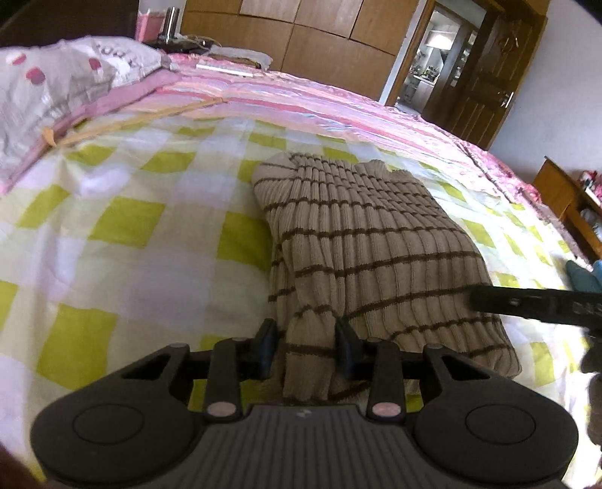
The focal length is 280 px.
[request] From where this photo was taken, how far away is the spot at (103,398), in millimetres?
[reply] 53 millimetres.
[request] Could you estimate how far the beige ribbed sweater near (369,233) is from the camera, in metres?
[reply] 0.185 metres.
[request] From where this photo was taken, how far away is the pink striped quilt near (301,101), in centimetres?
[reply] 66.1 centimetres.
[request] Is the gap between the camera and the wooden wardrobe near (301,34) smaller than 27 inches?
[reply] Nope.
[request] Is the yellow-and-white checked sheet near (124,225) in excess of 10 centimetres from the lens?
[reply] Yep.
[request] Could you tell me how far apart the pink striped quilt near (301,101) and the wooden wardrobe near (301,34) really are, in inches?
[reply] 59.5 inches.
